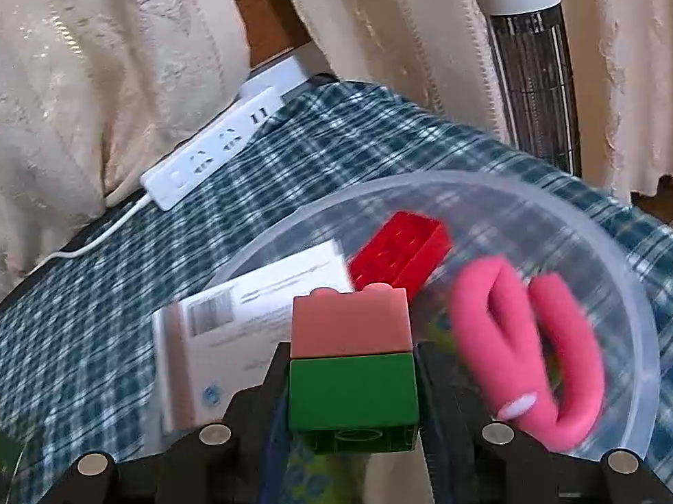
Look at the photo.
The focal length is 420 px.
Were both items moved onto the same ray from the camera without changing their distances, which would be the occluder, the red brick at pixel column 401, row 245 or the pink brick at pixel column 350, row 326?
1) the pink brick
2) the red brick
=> 1
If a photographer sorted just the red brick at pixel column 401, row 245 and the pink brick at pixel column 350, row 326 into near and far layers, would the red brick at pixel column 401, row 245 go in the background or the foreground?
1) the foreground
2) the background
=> 2
